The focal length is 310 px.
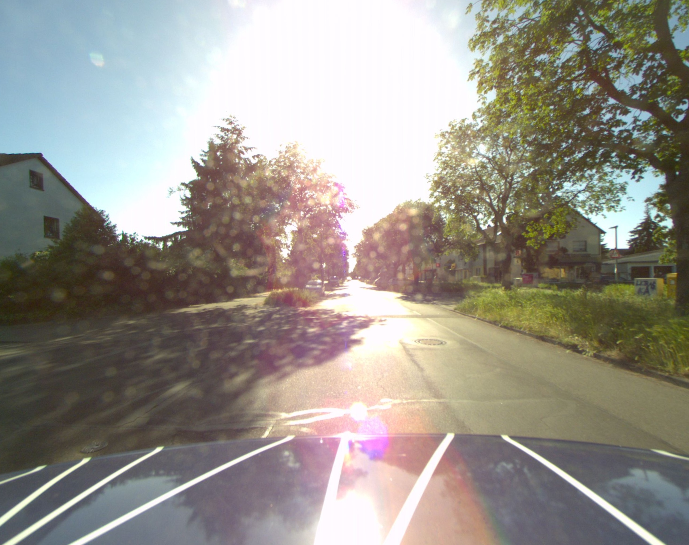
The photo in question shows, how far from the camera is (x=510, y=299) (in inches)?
493

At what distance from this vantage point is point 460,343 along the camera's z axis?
26.0ft

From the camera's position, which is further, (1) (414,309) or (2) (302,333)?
(1) (414,309)

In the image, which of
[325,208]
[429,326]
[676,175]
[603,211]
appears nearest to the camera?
[676,175]

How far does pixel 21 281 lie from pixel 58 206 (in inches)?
447

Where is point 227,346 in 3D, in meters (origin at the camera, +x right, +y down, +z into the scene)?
(-2.92, 1.84, 7.73)

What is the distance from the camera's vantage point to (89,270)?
1227 centimetres

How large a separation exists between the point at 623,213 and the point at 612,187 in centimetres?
200

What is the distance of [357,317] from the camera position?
13123 millimetres

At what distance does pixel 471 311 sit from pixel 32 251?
78.8 ft

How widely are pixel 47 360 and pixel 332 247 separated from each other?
37180mm

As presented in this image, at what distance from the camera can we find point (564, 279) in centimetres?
4357

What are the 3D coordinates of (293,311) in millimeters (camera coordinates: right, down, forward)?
(-2673, 2049, 16311)

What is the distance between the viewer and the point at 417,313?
14.6m

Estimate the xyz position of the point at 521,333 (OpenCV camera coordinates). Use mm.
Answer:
(4872, 1690, 8498)

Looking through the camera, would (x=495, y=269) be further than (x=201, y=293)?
Yes

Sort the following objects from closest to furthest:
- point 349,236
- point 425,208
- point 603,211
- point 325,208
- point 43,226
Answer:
point 603,211 → point 43,226 → point 325,208 → point 425,208 → point 349,236

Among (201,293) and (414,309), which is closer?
(414,309)

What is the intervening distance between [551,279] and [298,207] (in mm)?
34358

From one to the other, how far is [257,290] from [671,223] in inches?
1176

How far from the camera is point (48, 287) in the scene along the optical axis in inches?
460

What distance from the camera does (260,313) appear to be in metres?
15.2

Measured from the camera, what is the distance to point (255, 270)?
3557cm
